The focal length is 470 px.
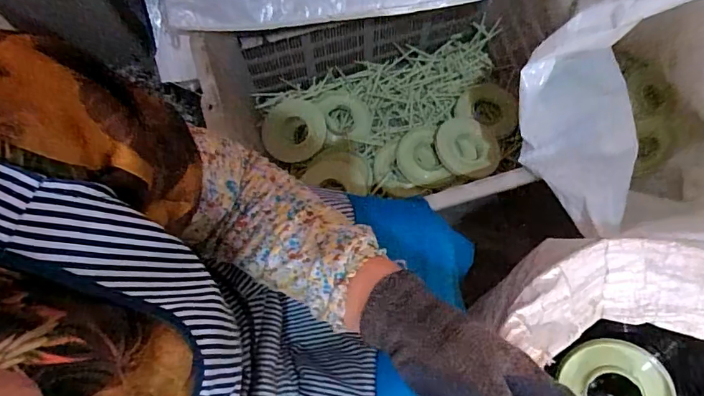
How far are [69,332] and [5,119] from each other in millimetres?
99

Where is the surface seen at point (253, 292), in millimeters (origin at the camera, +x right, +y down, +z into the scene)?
(-100, 95, 471)

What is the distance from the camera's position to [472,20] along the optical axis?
99.2 cm

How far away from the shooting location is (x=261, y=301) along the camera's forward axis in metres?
0.47

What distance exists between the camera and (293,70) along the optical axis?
3.125 feet

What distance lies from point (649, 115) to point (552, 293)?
0.62 metres

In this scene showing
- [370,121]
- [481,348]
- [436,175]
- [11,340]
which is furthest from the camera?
[370,121]

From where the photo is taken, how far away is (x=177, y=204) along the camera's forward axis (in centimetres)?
31.1

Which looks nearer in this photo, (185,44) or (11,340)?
(11,340)

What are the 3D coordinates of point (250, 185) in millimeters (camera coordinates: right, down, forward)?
(-85, -11, 388)

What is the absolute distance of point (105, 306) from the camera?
9.28 inches

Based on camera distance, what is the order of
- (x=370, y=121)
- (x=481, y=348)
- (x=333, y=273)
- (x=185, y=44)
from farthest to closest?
(x=370, y=121) → (x=185, y=44) → (x=333, y=273) → (x=481, y=348)

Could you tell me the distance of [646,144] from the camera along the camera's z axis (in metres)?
0.98

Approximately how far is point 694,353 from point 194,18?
0.86 m

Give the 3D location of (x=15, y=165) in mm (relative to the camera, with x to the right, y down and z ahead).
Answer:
(-151, -14, 209)

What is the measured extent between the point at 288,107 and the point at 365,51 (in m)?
0.20

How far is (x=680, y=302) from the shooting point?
1.763 ft

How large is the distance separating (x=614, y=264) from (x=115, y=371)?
517 mm

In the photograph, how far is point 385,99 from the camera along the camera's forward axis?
1008 millimetres

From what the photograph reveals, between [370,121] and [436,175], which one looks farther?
[370,121]

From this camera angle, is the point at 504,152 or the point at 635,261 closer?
the point at 635,261

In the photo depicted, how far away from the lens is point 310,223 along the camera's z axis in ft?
1.22

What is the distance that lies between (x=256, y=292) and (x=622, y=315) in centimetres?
44.3
